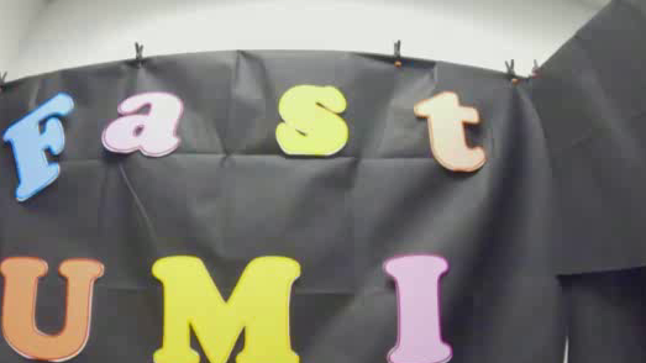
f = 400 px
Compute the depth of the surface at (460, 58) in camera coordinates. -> 129.4 centimeters
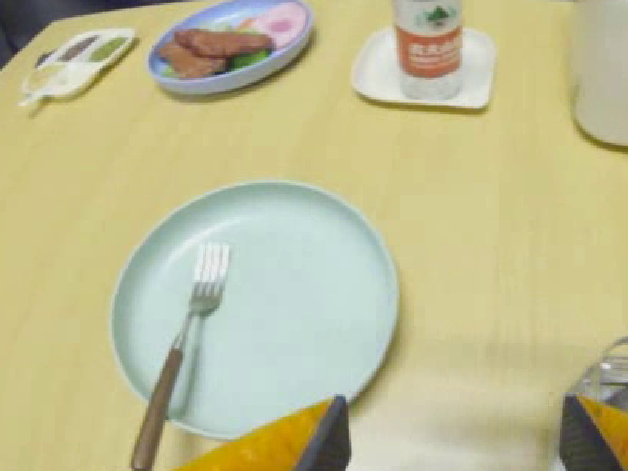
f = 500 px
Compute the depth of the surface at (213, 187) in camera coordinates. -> 44.0 centimeters
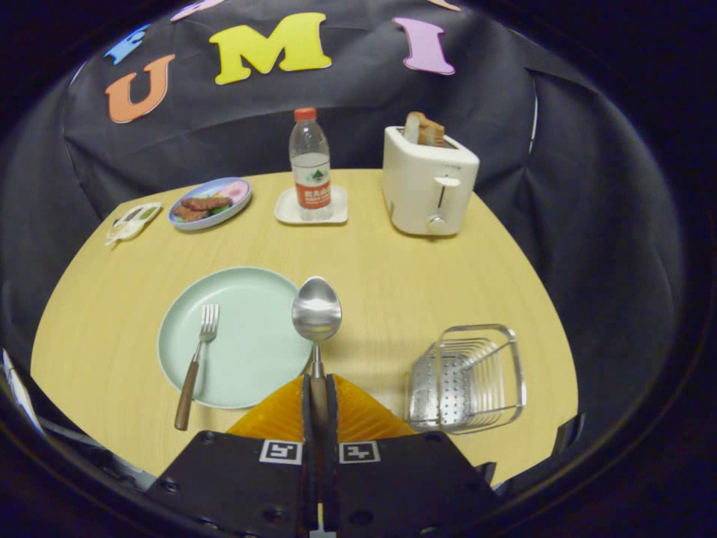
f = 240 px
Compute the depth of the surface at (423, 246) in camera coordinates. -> 40.6 centimeters
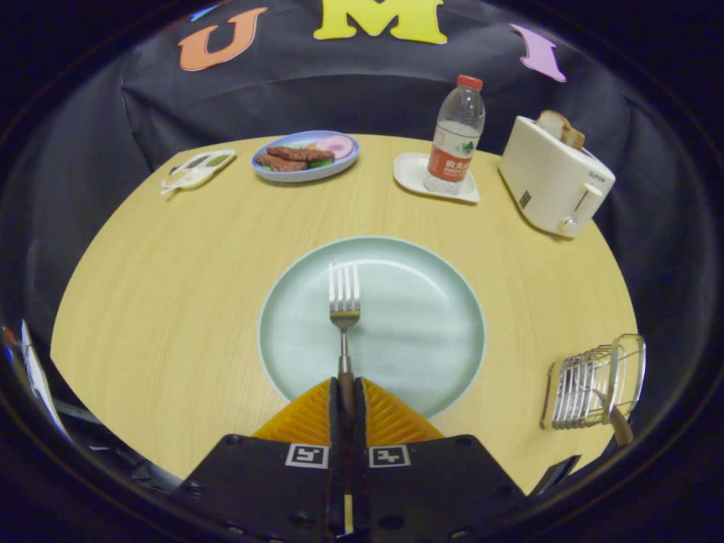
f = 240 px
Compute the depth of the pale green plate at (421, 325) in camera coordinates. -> 22.8 centimeters
